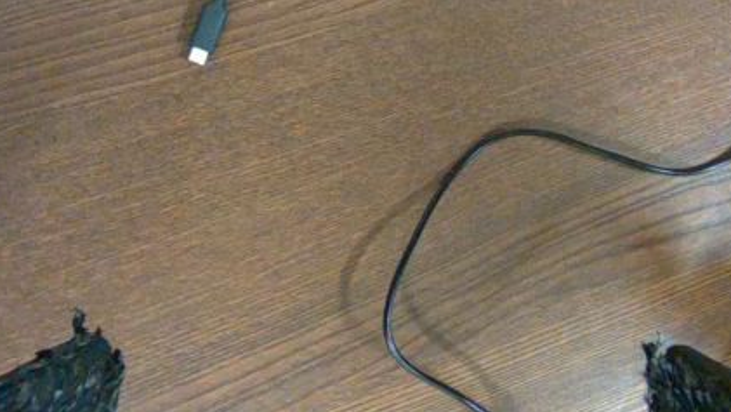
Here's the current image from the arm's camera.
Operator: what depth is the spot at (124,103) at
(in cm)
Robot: I'd say 27.9 centimetres.
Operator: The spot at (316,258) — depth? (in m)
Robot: It's 0.279 metres away.
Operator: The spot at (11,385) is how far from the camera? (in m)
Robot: Maybe 0.076 metres.
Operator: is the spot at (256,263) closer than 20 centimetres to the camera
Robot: No
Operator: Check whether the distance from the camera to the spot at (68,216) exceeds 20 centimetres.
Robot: Yes
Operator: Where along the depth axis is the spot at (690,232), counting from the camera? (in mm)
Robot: Roughly 286 millimetres.
